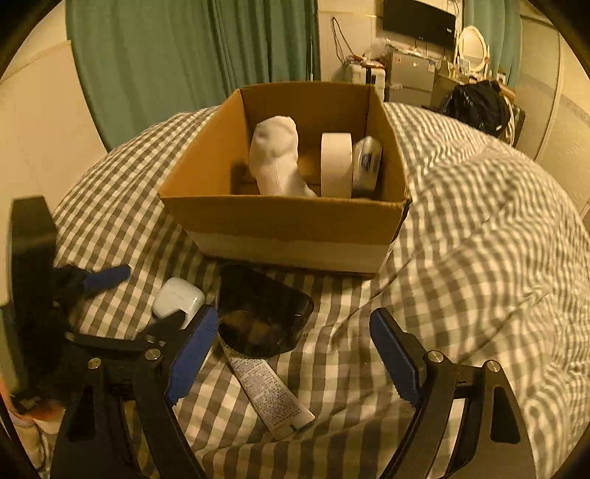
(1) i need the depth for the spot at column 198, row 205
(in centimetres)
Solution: 15.3 centimetres
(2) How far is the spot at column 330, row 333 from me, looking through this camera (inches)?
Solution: 7.0 inches
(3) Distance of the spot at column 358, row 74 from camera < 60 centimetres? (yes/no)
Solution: No
